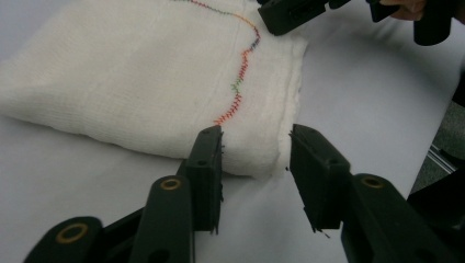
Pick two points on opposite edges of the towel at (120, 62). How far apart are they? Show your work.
Actual span ≈ 14.9 cm
Endpoints: (25, 44), (297, 98)
Span in the image = √((297 - 25)² + (98 - 44)²) = 277 px
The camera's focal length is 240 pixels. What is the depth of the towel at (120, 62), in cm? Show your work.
Depth = focal length × actual span / span in the image = 240 × 14.9 / 277 = 12.9 cm
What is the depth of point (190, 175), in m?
0.067
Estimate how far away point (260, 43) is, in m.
0.163
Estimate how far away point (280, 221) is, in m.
0.121
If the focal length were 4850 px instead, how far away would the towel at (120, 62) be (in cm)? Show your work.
Depth = focal length × actual span / span in the image = 4850 × 14.9 / 277 = 260.9 cm
